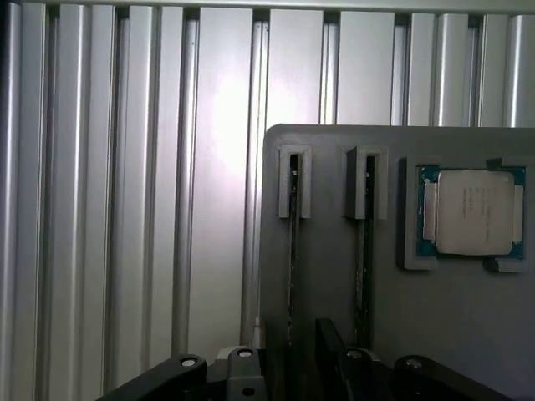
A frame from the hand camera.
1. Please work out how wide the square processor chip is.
about 5.1 centimeters
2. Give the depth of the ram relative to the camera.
about 17.4 centimeters
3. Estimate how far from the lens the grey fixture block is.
about 17.7 centimeters
